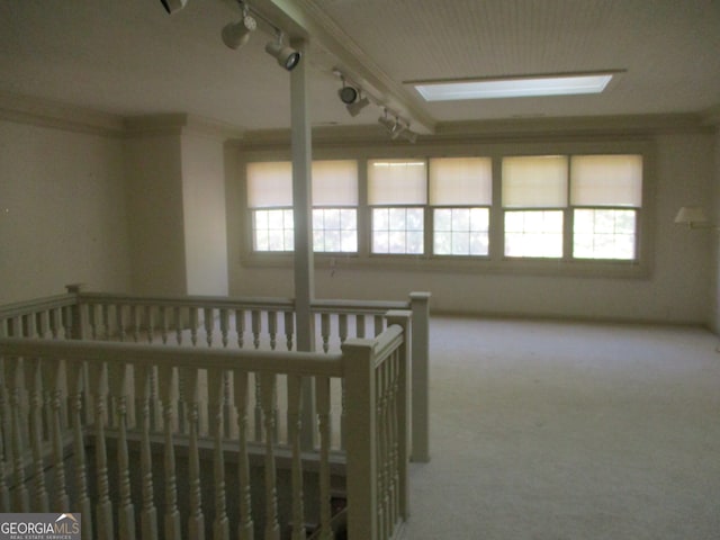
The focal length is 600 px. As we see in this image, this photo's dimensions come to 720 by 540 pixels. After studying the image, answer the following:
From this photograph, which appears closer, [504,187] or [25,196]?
[25,196]

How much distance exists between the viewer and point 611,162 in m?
8.04

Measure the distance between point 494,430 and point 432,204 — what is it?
5.05 meters

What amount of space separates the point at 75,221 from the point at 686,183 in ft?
24.8

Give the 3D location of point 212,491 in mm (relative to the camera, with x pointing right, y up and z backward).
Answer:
(-980, -1464, -3988)

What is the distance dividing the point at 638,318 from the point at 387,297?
3.45m

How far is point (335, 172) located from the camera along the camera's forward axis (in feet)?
29.9

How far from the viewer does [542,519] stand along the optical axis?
2.98m

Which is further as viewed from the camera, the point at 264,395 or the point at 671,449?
the point at 671,449

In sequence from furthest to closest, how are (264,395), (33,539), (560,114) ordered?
(560,114), (33,539), (264,395)

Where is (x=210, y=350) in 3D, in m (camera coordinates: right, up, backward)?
(-0.57, -0.31, -2.30)

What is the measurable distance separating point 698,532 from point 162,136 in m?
6.81

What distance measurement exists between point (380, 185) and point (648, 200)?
3.66 meters

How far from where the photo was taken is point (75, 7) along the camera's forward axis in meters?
3.48

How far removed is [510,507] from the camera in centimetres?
309

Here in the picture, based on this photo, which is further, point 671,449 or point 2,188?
point 2,188

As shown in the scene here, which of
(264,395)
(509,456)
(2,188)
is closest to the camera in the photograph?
(264,395)

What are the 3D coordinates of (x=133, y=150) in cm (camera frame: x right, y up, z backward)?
(-288, 152, -764)

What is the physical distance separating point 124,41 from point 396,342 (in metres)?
3.00

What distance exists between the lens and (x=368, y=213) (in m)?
9.06

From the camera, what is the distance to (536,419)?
4.37 metres

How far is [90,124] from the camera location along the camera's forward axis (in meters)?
6.99

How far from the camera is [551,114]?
7535 mm
